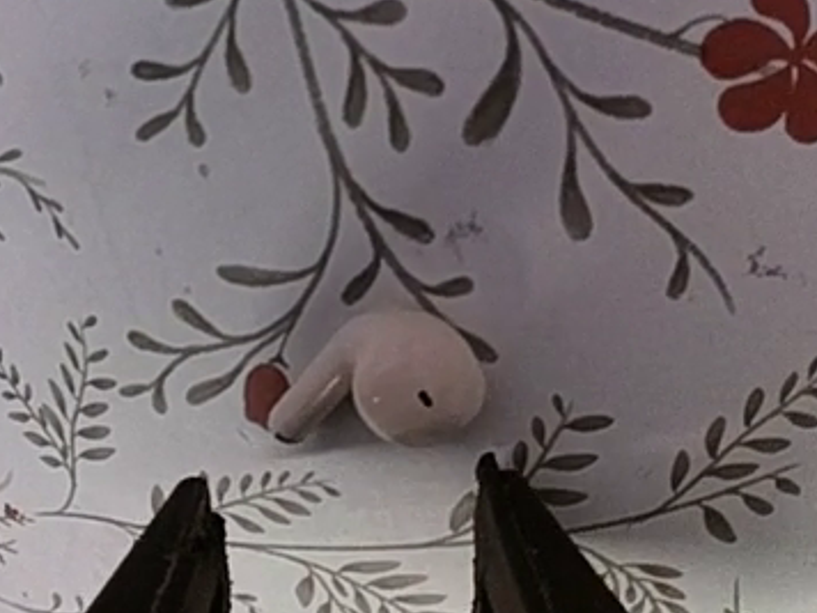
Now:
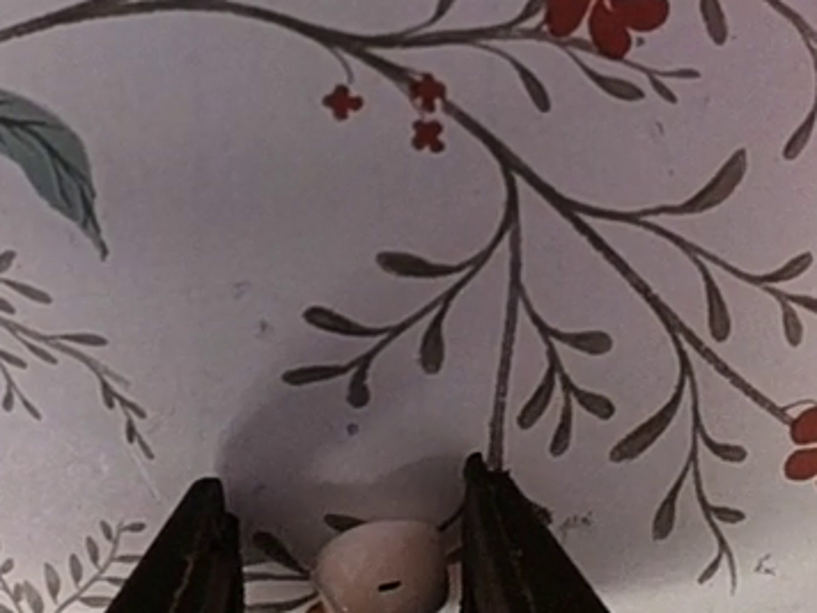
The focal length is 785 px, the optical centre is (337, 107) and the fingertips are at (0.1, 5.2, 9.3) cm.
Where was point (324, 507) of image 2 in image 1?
[214, 258]
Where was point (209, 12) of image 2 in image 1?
out of view
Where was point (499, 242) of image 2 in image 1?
out of view
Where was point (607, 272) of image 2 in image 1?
out of view
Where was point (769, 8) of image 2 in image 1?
out of view
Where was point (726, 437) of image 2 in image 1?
[608, 88]
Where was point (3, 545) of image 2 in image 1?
[19, 371]
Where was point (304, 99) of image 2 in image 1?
out of view
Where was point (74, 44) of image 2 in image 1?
out of view
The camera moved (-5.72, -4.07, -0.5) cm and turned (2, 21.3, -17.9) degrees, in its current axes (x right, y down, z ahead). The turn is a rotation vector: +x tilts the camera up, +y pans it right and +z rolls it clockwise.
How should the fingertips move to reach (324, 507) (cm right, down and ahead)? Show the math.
Same point in image 1: (214, 258)
Lens distortion: significant, but it mostly cancels in the depth
With the camera's turn undone = (214, 258) rotated by (-2, -21.3, 17.9) degrees = (-173, 209)
Parallax in x = -173 - 324 = -497 px
Pixels from centre = -173 - 337 = -510 px
Depth = (focal length * move right - pixels from centre * move ahead) / parallax = (785 * (-5.72) - (-510) * (-0.5)) / (-497) = (-4490.2 - 255) / (-497) = -4745.2 / (-497) = 9.5 cm
Right of the camera ≈ -0.2 cm
Down from the camera ≈ 5.3 cm
Offset = (right, down, depth) - fingertips = (-0.2, 5.3, 9.5) - (0.1, 5.2, 9.3) = (-0.3, 0.1, 0.2) cm
If I closed now, would that point be between the fingertips? yes
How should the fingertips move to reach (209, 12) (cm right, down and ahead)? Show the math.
Same point in image 1: out of view, so can't triangulate
Depth ≈ 9.1 cm
Right of the camera = (x - centre x) * depth / focal length = (209 - 337) * 9.1 / 785 = -1.5 cm
Down from the camera = (y - centre y) * depth / focal length = (12 - 107) * 9.1 / 785 = -1.1 cm
Offset = (right, down, depth) - fingertips = (-1.5, -1.1, 9.1) - (0.1, 5.2, 9.3) = (-1.6, -6.3, -0.2) cm
If I closed now, would that point be between the fingertips? no
